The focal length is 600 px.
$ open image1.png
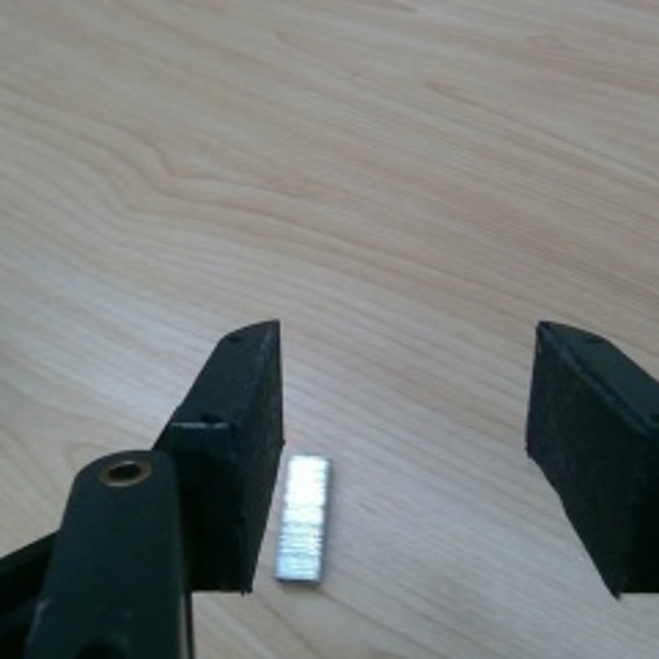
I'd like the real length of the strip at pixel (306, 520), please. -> 1.4 inches, roughly.
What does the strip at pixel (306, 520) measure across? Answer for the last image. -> It's about 0.5 inches across.
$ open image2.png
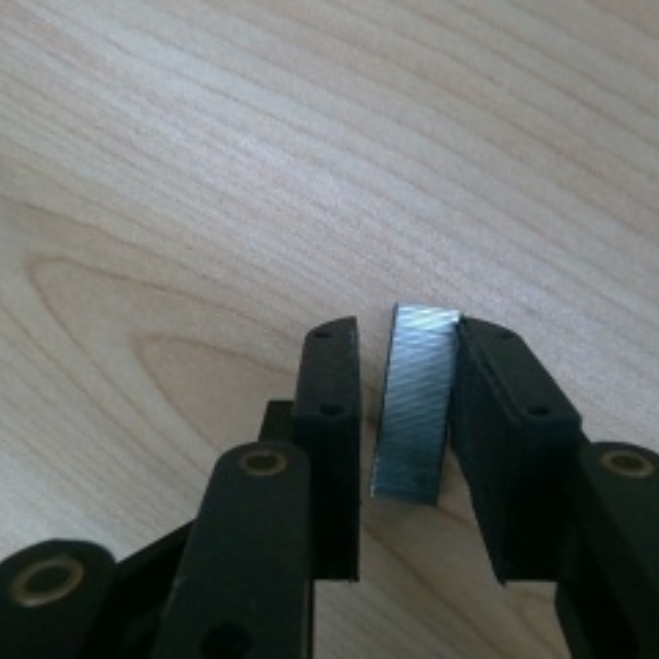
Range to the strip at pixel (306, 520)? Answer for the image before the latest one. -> About 6.7 inches from the camera.
